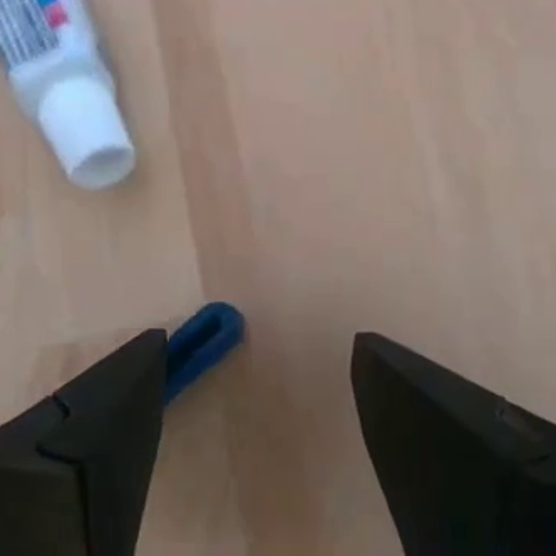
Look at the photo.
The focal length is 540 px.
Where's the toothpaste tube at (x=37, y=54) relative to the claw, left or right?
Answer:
My answer: left.
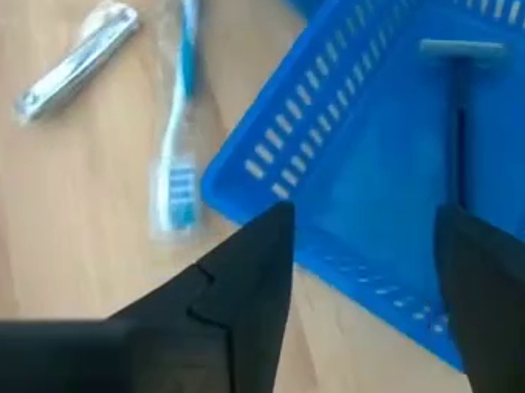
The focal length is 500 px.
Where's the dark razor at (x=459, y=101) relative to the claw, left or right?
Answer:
My answer: right.
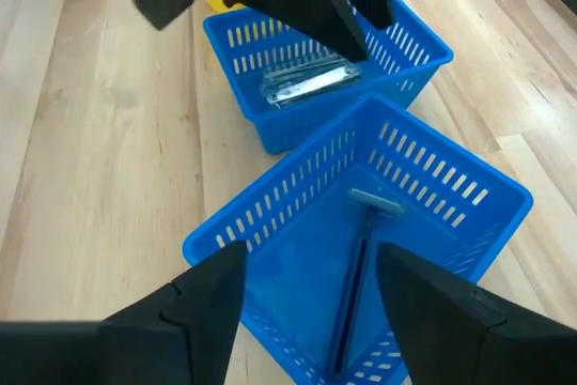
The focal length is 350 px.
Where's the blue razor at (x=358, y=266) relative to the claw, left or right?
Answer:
My answer: right.
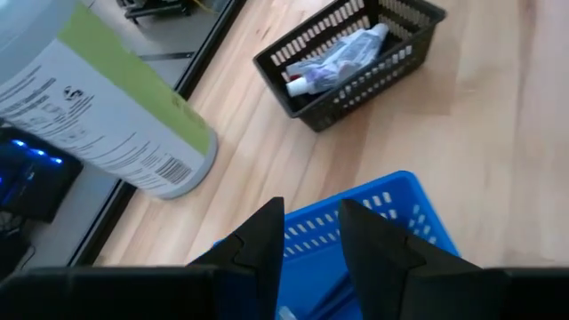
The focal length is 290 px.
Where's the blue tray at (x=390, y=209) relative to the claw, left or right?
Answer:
My answer: right.
